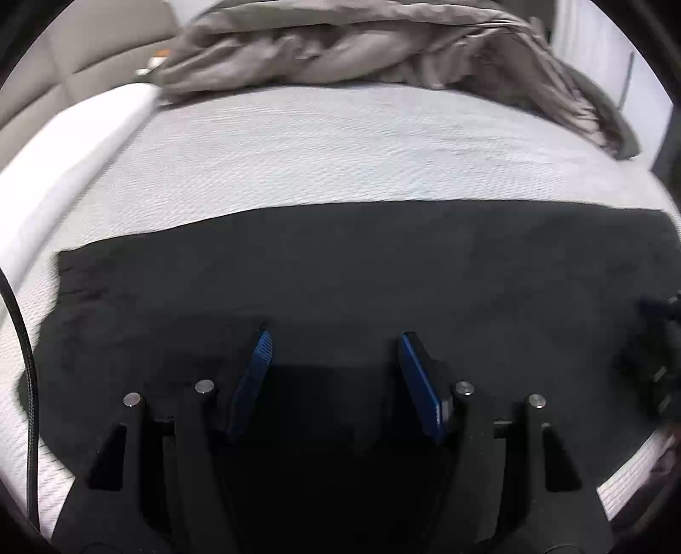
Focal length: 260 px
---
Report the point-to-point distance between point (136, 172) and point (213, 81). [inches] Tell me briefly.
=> About 11.3 inches apart.
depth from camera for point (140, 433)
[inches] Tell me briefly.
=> Close to 2.0 inches.
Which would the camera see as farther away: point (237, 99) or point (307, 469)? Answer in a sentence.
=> It would be point (237, 99).
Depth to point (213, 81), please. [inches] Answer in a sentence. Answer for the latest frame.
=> I'd say 16.6 inches.
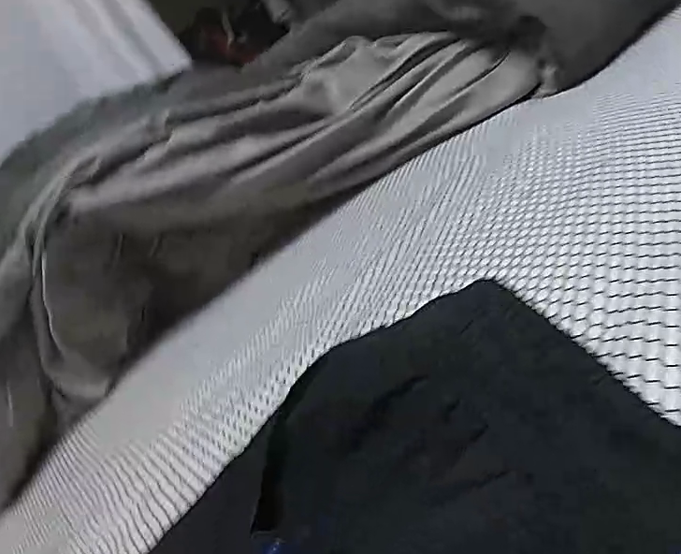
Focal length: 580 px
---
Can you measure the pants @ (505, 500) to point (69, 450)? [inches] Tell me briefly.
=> Best guess: 24.2 inches.
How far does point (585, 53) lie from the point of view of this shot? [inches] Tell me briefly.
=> Estimated at 20.0 inches.
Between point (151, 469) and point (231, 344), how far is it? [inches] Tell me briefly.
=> 5.2 inches or so.
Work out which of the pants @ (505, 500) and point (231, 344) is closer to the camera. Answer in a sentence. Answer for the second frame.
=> The closer one is the pants @ (505, 500).
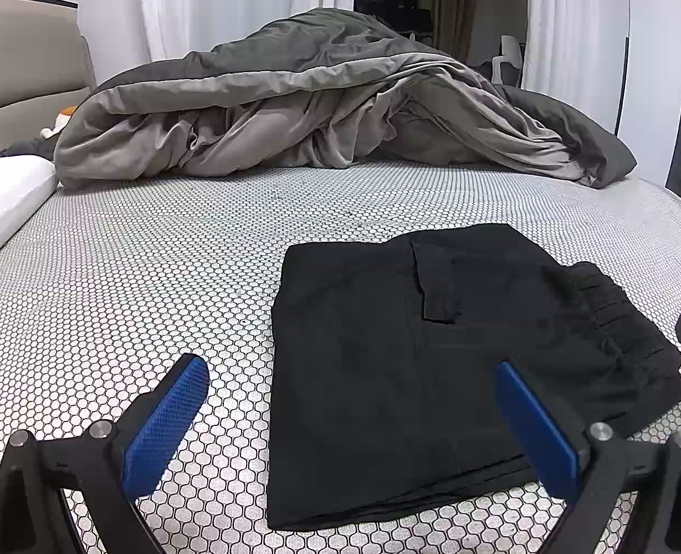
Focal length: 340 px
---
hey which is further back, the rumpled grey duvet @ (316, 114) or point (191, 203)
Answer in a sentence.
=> The farther one is the rumpled grey duvet @ (316, 114).
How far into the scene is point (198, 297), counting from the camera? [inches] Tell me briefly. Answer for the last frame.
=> Close to 13.7 inches.
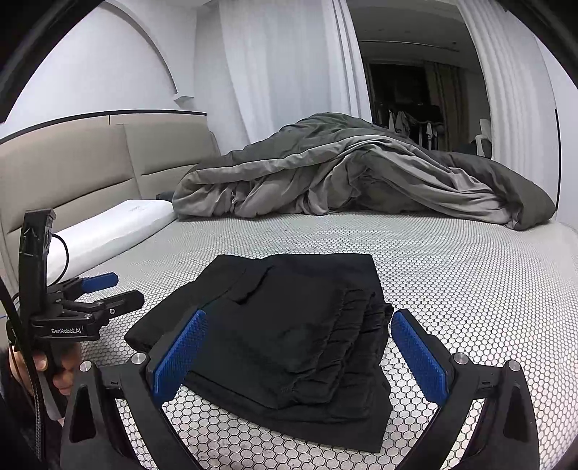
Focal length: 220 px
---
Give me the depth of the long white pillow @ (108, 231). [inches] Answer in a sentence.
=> I'd say 20.5 inches.
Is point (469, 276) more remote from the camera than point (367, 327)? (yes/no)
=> yes
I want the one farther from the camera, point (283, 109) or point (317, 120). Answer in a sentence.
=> Point (283, 109) is deeper.
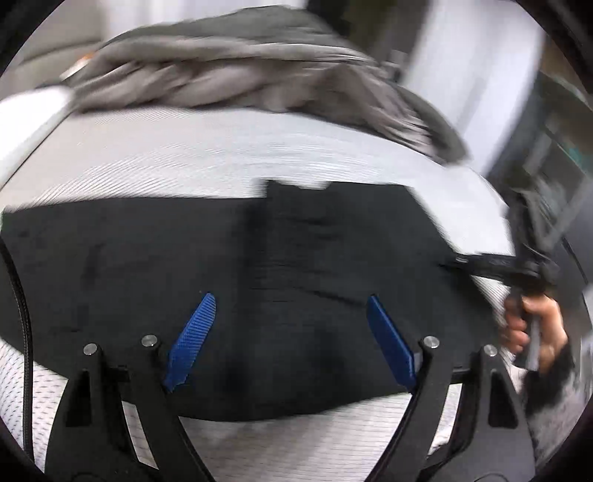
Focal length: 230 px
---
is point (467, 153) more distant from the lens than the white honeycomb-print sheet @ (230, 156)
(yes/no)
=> yes
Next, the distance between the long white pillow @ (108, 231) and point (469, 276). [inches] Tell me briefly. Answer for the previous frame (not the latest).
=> Just about 36.8 inches.
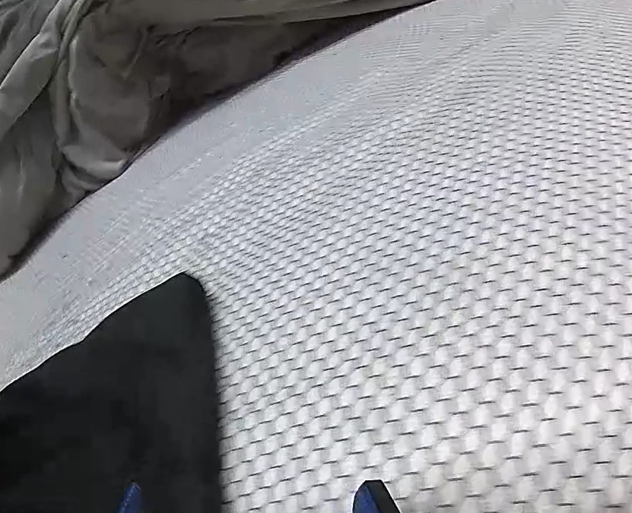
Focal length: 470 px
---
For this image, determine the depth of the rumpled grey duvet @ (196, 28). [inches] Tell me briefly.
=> Maybe 19.8 inches.
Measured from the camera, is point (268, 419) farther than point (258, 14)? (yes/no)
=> no
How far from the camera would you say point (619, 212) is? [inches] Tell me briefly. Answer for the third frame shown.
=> 24.7 inches from the camera.
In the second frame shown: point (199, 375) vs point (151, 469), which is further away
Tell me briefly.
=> Point (199, 375), I'd say.
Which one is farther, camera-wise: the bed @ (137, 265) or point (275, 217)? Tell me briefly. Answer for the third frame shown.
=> Point (275, 217).
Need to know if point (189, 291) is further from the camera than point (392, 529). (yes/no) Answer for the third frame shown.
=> yes
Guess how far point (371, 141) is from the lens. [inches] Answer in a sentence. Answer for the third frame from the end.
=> The depth is 20.7 inches.
